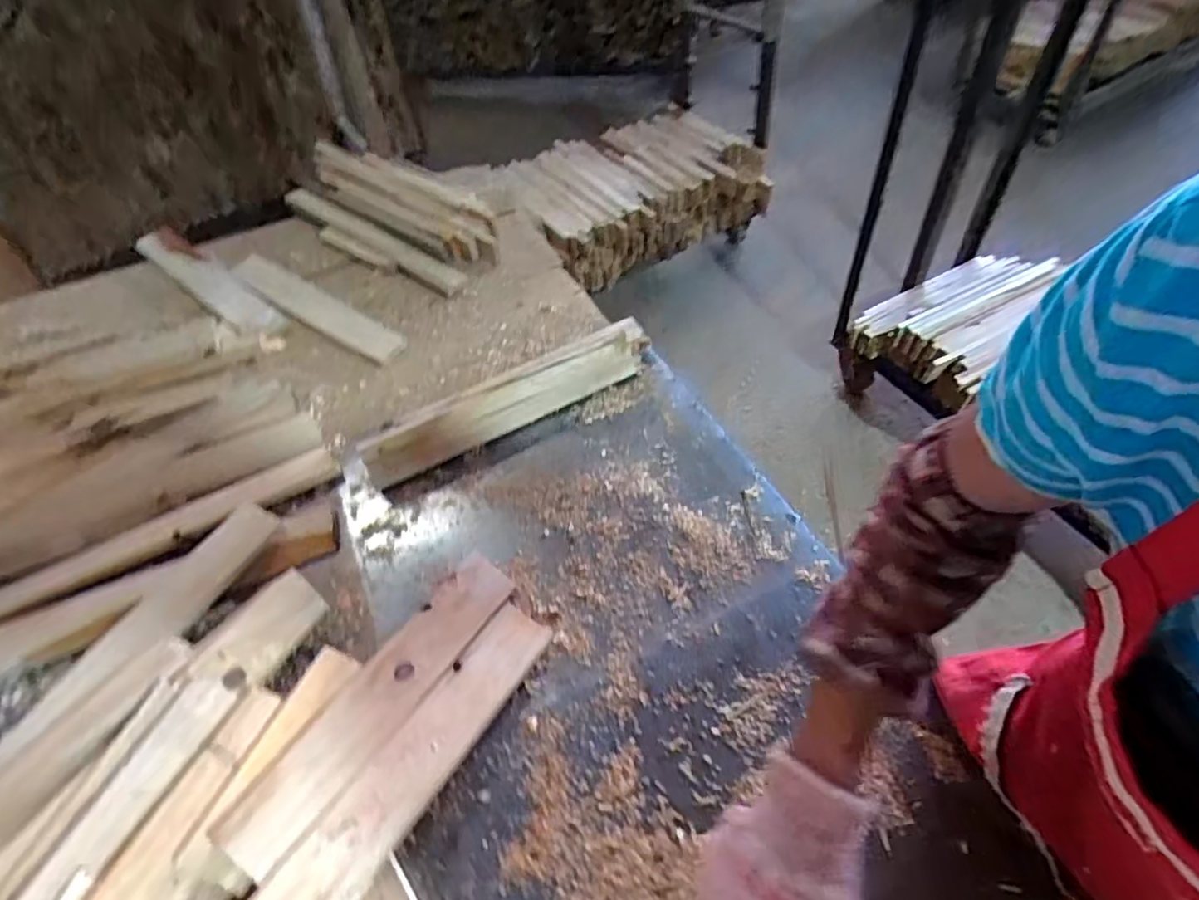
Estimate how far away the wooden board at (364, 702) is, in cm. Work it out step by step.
Edges: (500, 570), (234, 861)
Actual span ≈ 40.6 cm
Span in the image = √((500 - 234)² + (861 - 570)²) = 394 px
Focal length ≈ 620 px
Depth = focal length × actual span / span in the image = 620 × 40.6 / 394 = 63.9 cm
